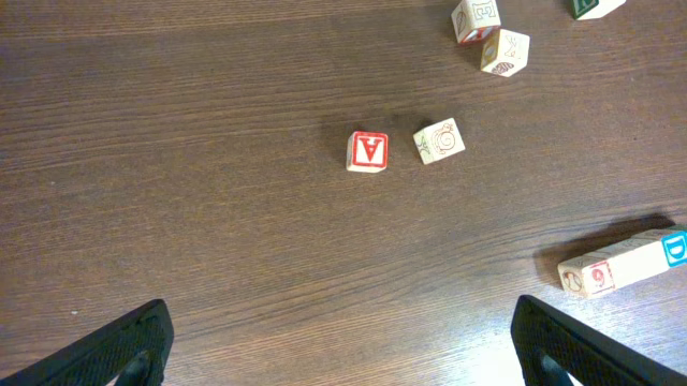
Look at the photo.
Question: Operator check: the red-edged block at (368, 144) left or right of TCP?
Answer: right

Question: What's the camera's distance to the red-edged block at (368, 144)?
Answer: around 29.4 cm

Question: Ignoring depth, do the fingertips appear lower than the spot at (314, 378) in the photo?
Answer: no

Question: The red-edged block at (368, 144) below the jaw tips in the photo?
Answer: no

